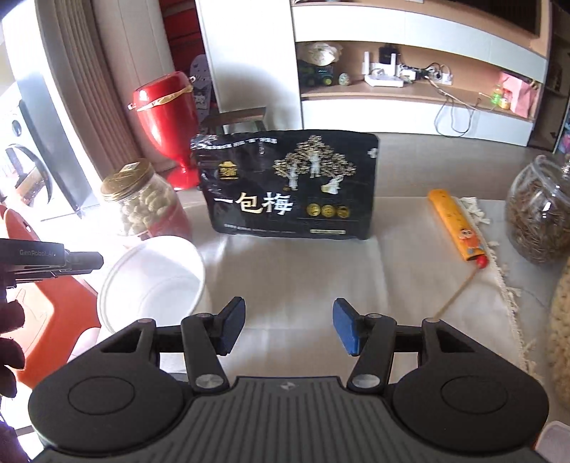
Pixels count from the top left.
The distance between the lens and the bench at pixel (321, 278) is 34.6 centimeters.
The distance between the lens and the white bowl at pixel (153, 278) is 34.4 centimeters.
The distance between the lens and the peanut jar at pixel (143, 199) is 32.7 centimeters.
